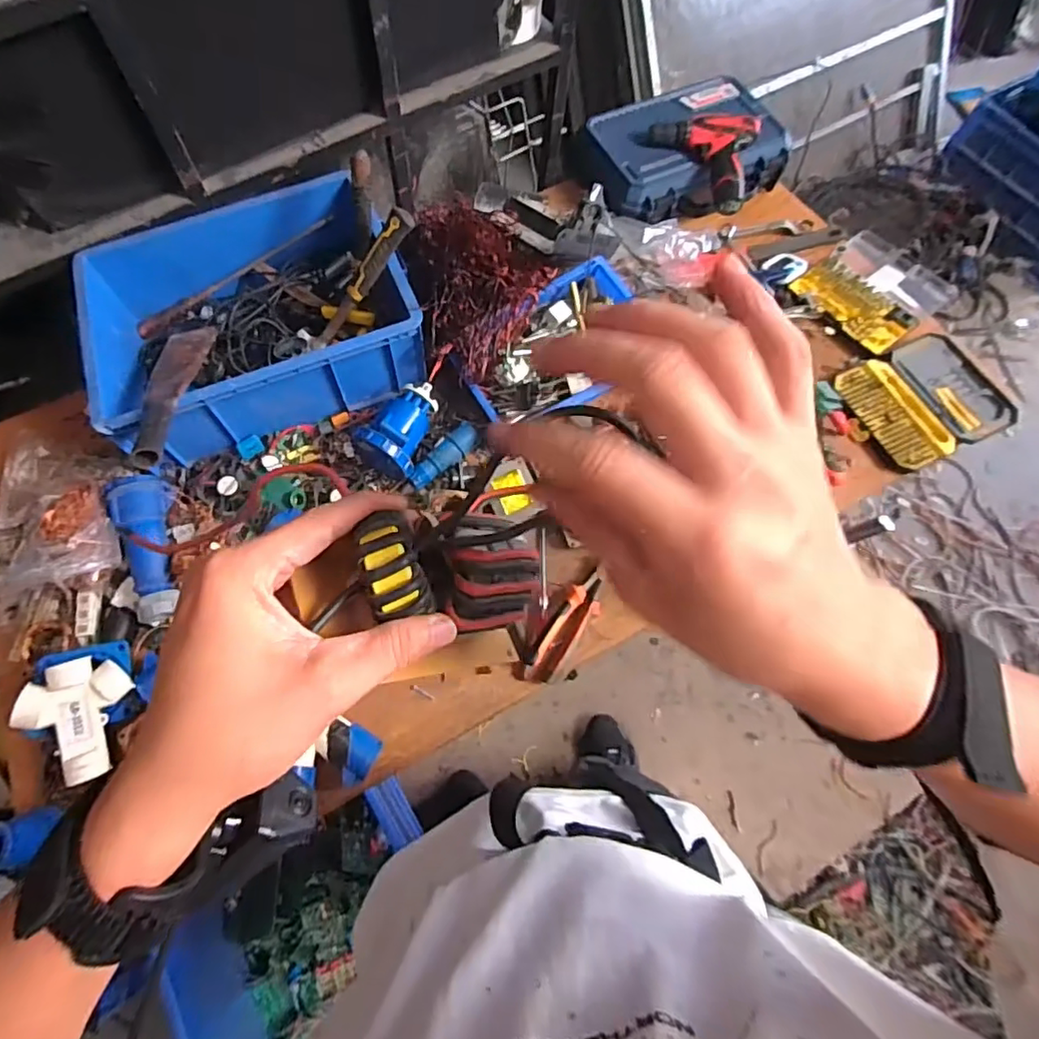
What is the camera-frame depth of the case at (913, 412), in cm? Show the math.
Edge pixels: (857, 433), (983, 371)
True size across the line of sight ≈ 22.6 cm
Size in the image = √((983 - 857)² + (433 - 371)²) = 140 px
Focal length ≈ 590 px
Distance from the camera = focal length · true size / size in the image = 590 · 22.6 / 140 = 95.2 cm
